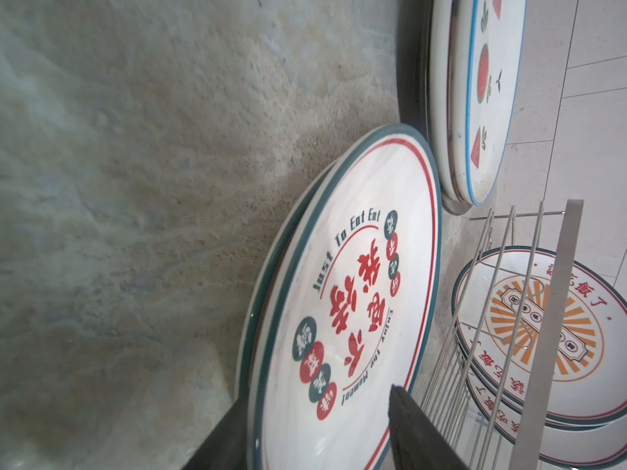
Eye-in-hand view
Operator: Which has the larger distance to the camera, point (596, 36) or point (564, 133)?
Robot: point (564, 133)
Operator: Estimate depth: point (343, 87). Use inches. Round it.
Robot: 6 inches
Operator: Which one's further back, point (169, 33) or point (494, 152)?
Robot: point (494, 152)
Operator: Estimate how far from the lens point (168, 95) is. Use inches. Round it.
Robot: 3 inches
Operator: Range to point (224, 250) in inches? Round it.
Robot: 4 inches
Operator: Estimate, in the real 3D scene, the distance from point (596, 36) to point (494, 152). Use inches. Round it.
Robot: 11 inches
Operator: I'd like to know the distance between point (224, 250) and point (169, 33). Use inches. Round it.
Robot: 3 inches
